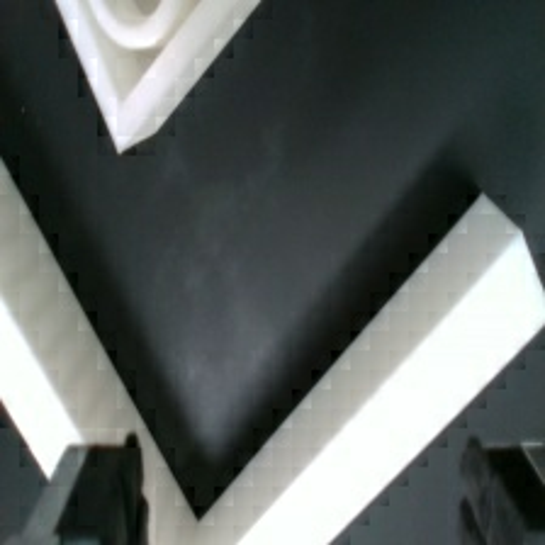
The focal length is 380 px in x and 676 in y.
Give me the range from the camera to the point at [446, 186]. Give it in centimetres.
about 15.0 centimetres
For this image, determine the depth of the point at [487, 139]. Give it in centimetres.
about 14.6 centimetres
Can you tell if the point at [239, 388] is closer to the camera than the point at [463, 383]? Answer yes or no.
no
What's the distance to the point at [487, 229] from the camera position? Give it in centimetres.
about 13.2 centimetres
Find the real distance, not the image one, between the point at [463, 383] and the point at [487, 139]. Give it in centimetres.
about 5.4 centimetres
